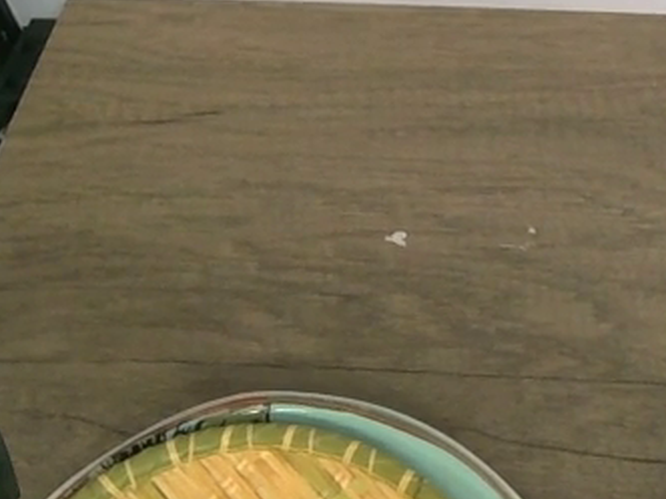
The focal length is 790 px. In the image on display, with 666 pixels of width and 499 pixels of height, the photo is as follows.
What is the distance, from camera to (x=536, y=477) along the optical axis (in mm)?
308

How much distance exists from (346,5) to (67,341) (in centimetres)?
24.6

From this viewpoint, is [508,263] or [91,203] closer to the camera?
[508,263]

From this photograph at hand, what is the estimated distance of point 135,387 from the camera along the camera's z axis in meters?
0.340

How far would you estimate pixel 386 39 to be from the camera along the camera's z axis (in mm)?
441

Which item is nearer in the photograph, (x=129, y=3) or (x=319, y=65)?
(x=319, y=65)

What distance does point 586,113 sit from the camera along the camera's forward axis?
1.320 ft

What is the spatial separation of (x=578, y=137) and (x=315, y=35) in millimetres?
160

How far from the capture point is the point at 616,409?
1.046 ft

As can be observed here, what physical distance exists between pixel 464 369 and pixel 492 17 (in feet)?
0.724

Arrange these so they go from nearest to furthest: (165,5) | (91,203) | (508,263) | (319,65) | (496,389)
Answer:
(496,389)
(508,263)
(91,203)
(319,65)
(165,5)

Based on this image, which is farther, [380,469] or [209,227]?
[209,227]

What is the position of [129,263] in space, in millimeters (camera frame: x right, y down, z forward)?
(-95, 6, 373)

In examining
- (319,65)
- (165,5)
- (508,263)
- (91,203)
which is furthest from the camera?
(165,5)

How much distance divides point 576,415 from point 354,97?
0.200 metres

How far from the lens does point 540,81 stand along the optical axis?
0.416m

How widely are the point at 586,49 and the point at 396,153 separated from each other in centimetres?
13.0

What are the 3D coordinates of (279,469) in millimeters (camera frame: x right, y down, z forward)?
(-18, 75, 276)

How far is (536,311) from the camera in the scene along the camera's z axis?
1.130 ft

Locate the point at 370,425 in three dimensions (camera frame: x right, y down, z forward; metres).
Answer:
(0.013, 0.062, 0.284)

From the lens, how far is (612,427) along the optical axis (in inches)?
12.40

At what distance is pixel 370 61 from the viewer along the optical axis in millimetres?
433

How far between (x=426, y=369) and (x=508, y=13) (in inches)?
8.97
